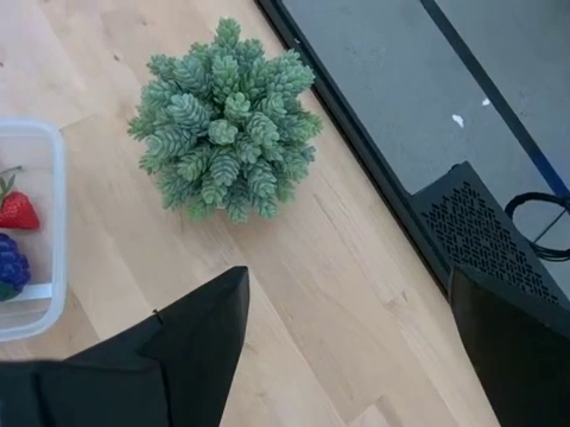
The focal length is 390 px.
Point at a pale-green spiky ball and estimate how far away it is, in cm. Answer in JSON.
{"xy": [223, 125], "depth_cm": 25.5}
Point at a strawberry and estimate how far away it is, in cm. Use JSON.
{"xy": [10, 214], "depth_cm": 31.2}
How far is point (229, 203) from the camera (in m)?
0.29
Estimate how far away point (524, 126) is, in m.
1.60
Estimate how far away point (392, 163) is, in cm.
140.4
